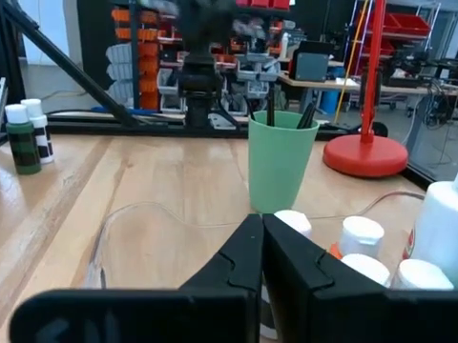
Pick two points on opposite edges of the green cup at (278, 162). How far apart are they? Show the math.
Physical size ≈ 7.0 cm
Edges: (249, 160), (307, 164)
Size in pixels = sqrt((307 - 249)^2 + (164 - 160)^2) = 58 px
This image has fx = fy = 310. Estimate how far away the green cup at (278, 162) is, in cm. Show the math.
Depth = focal length * physical size / size in pixels = 310 * 7.0 / 58 = 37.4 cm
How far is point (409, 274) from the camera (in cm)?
16.8
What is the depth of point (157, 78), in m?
2.187
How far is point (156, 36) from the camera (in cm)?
222.9
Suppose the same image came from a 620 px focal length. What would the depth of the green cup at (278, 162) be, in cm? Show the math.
Depth = focal length * physical size / size in pixels = 620 * 7.0 / 58 = 74.8 cm
